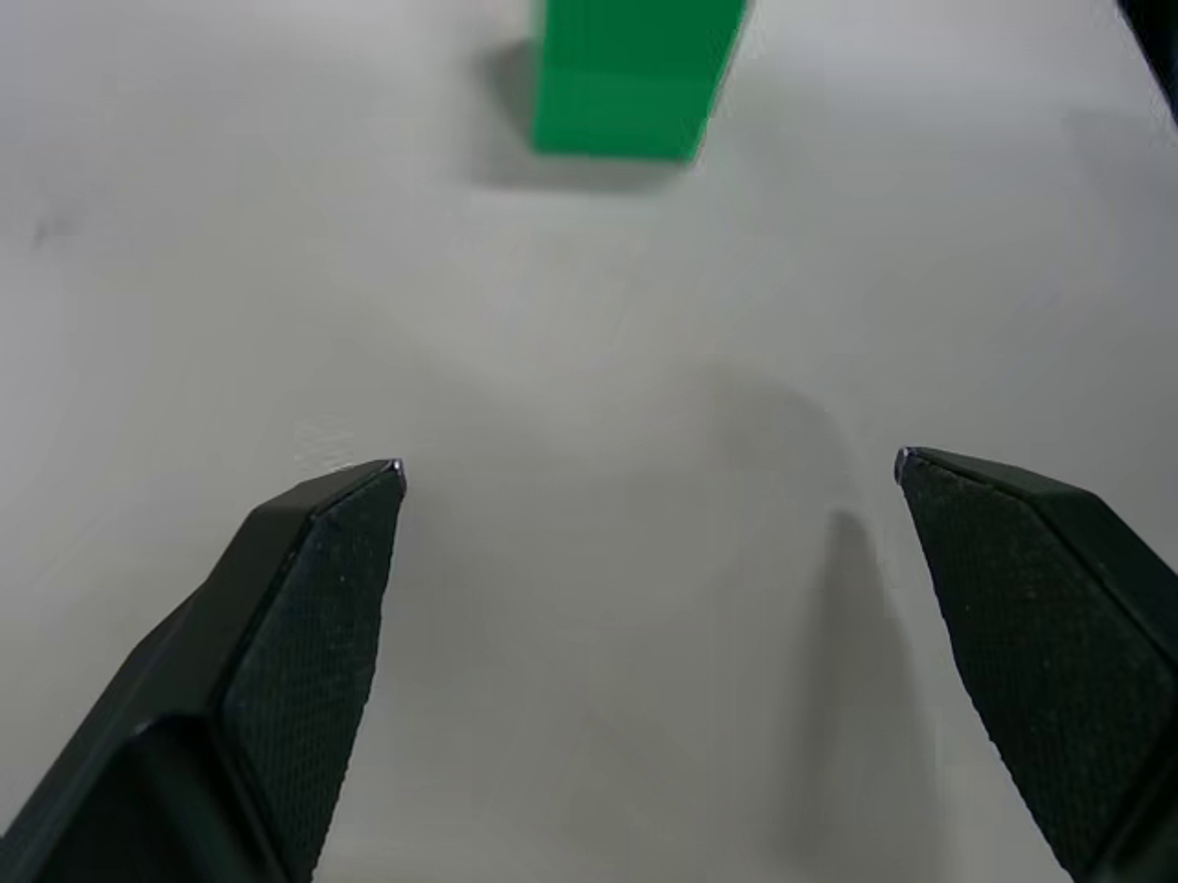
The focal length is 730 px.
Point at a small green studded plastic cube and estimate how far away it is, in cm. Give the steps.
Location: (632, 68)
Endpoints: (539, 76), (723, 80)
Apparent size = √((723 − 539)² + (80 − 76)²) = 184 px
Real size ≈ 3.0 cm
Distance from the camera = focal length × real size / apparent size = 730 × 3.0 / 184 = 11.9 cm
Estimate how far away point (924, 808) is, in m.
0.094
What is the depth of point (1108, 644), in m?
0.061
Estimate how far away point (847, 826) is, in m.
0.092
